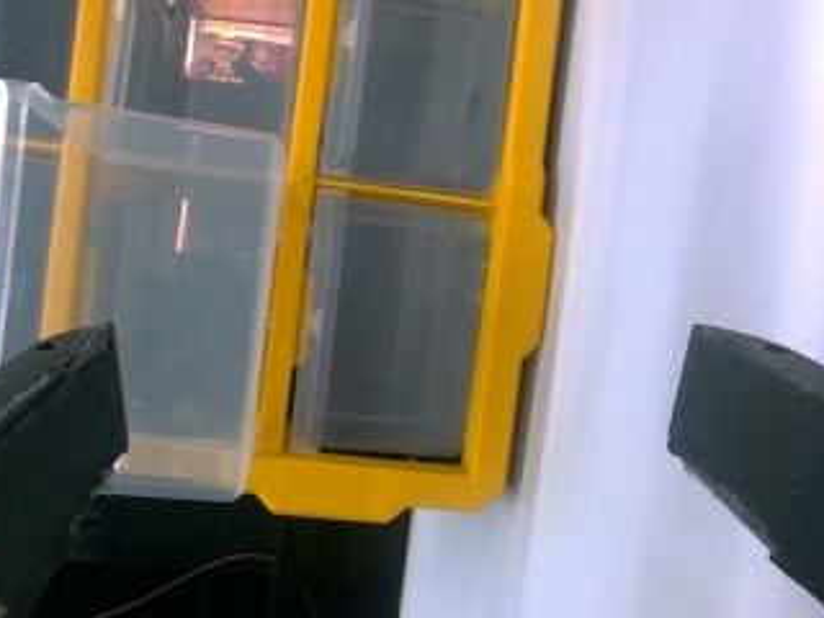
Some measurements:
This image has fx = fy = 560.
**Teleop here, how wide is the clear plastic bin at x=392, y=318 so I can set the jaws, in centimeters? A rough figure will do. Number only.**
8

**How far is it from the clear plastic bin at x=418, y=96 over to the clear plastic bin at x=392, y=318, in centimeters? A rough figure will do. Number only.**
10

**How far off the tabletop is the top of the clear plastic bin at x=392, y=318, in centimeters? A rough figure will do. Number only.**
10

